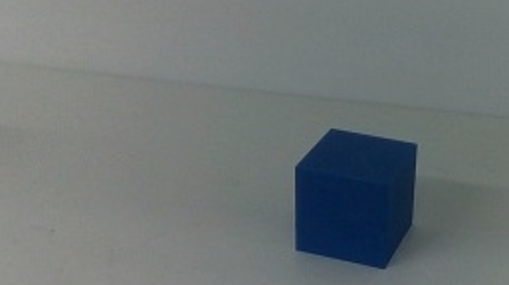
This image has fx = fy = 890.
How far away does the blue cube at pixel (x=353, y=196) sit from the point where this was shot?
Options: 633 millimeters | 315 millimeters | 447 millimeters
447 millimeters

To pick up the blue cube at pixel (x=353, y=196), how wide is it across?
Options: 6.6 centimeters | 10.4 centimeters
6.6 centimeters

